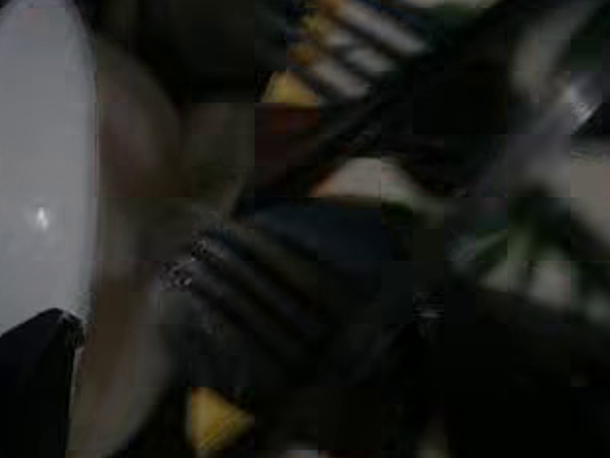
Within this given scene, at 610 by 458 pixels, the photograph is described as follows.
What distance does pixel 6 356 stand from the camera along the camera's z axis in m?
0.083

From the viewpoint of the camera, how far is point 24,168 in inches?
8.82

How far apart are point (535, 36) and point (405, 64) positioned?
0.022m

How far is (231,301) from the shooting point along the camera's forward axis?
118mm

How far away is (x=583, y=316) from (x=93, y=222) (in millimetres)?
91

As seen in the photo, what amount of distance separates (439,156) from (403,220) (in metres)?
0.010

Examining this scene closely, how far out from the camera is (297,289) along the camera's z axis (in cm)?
11.6

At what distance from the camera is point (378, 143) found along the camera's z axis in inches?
4.96

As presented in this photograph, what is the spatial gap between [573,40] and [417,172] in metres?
0.028

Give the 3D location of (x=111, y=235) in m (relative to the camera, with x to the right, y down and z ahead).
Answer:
(-0.038, 0.001, 0.156)

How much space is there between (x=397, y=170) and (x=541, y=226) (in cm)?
2.4

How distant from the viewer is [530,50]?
0.109 meters

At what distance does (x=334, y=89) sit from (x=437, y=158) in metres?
0.029

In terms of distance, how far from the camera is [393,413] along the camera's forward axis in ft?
0.367

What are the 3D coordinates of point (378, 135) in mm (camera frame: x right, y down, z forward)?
(11, -14, 126)

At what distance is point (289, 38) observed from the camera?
0.153m

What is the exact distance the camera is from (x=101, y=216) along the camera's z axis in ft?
0.508

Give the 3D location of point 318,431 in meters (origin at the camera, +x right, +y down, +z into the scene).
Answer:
(0.002, 0.028, 0.113)
